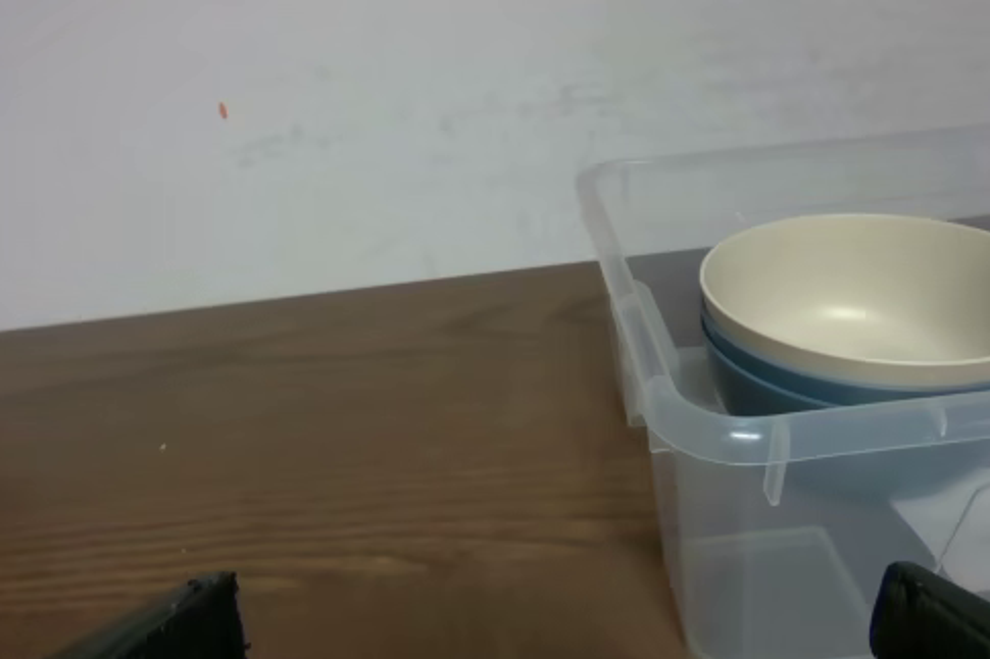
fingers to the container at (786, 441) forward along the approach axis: 8cm.
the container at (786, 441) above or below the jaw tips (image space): Above.
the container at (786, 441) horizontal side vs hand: Right.
